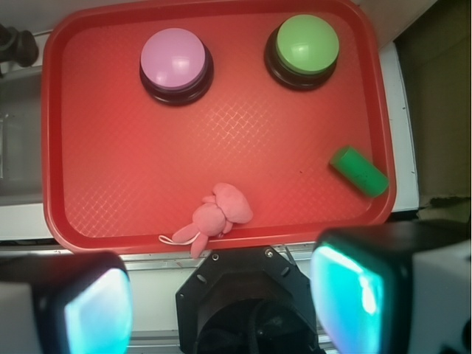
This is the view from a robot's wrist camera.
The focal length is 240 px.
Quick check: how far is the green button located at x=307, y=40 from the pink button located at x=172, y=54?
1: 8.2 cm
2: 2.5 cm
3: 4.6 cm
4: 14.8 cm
4
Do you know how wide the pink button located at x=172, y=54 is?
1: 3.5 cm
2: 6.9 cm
2
